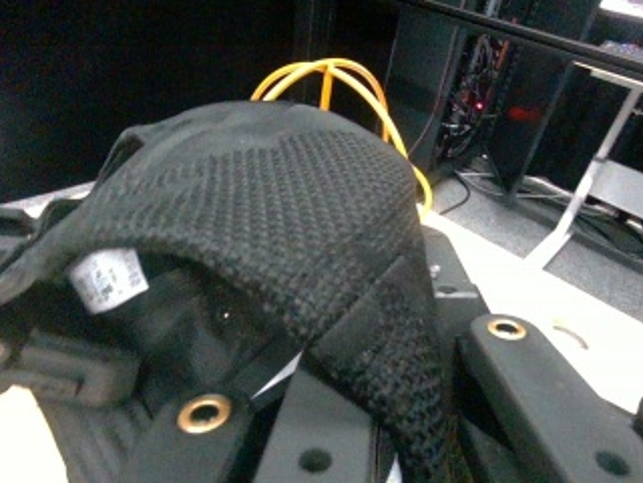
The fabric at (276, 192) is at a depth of 73 millimeters.
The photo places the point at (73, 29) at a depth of 1140 millimeters.
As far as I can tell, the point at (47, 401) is 170 millimeters from the camera.
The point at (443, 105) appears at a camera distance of 1571 millimeters.
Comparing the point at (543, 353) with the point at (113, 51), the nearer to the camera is the point at (543, 353).
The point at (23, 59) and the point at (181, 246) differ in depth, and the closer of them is the point at (181, 246).
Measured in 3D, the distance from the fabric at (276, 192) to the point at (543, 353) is 49 millimeters.
